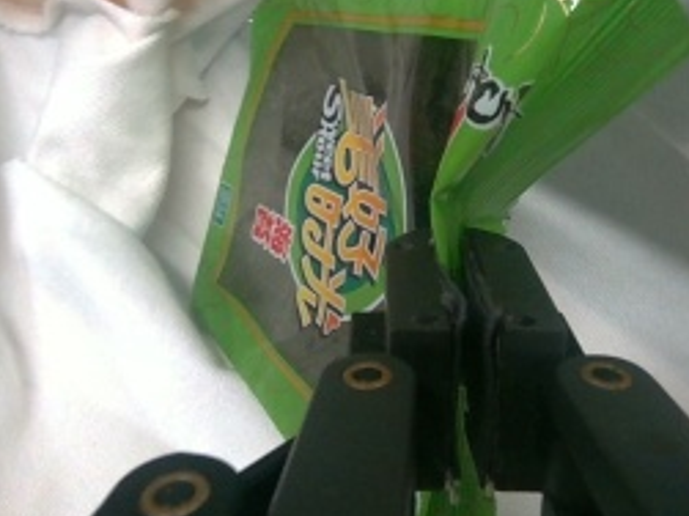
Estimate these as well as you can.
> How far off is the seaweed packet near [349, 207] from whoever took this picture, in cm? Format: JSON
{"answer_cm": 12.4}
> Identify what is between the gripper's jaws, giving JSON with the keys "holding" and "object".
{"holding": true, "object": "green packet"}
> Please estimate how far point [613, 429] lies from point [113, 454]. [cm] Format: JSON
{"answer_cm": 15.1}
> what is distance of point [196, 402] to the camera
[cm] Format: JSON
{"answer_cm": 16.6}
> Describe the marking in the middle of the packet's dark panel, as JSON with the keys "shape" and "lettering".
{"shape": "green oval with a pale outline", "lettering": "large yellowish Chinese characters"}
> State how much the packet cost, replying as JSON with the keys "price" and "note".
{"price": null, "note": "The photo doesn't show what the packet cost."}
> is point [407, 382] further away than 20 cm from cam
Format: JSON
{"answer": false}
